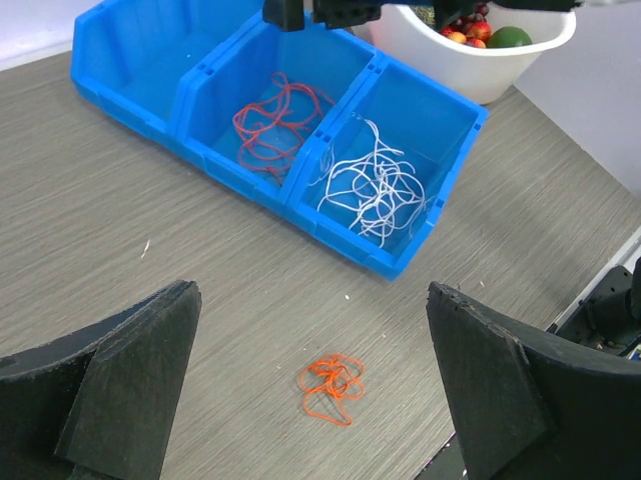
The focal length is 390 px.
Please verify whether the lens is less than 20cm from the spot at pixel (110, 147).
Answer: no
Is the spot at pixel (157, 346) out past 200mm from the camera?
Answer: no
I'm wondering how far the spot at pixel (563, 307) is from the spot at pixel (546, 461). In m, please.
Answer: 0.532m
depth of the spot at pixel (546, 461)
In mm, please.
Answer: 75mm
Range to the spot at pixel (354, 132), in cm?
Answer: 54.3cm
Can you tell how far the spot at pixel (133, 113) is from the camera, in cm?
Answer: 46.1cm
